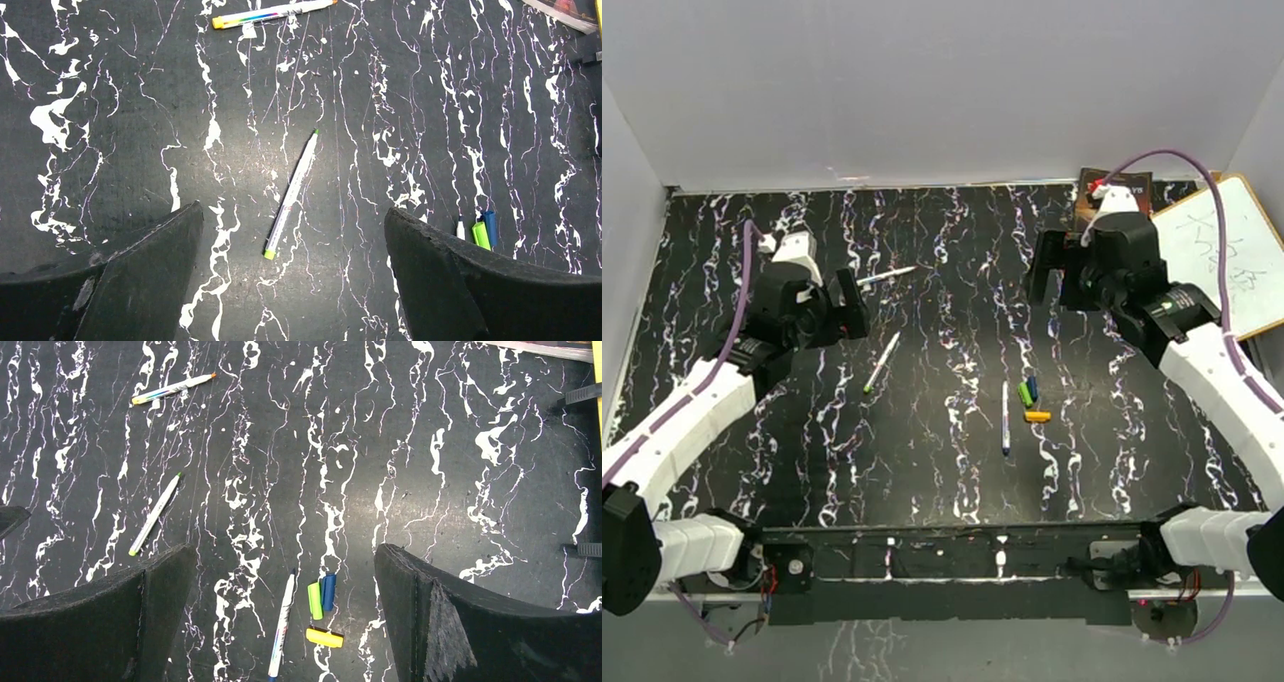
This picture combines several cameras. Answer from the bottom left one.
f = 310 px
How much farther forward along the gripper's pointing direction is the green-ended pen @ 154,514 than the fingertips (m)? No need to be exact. The approach-axis offset between the TCP and the green-ended pen @ 154,514 is 0.19 m.
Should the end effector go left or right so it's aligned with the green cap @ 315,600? The green cap @ 315,600 is positioned to the gripper's right.
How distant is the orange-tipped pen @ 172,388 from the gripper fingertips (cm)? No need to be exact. The Euclidean distance from the gripper fingertips to the orange-tipped pen @ 172,388 is 39 cm.
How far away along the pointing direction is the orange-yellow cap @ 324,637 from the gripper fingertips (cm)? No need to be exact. The fingertips would draw even with the orange-yellow cap @ 324,637 after a forward move of 3 cm.
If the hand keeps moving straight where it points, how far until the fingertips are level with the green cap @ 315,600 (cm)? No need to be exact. The approach-axis offset between the TCP and the green cap @ 315,600 is 7 cm.
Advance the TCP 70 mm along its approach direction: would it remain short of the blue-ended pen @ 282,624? nope
